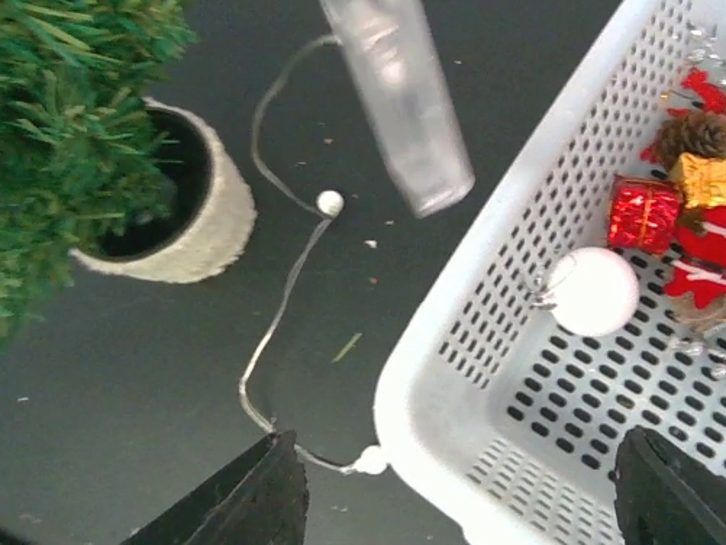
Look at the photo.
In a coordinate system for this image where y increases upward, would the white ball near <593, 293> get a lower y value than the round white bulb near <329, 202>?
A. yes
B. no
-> A
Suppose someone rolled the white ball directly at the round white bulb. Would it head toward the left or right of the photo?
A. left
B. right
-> A
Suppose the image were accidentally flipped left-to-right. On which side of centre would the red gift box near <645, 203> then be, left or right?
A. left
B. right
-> A
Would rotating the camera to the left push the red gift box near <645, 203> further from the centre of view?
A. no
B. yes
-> B
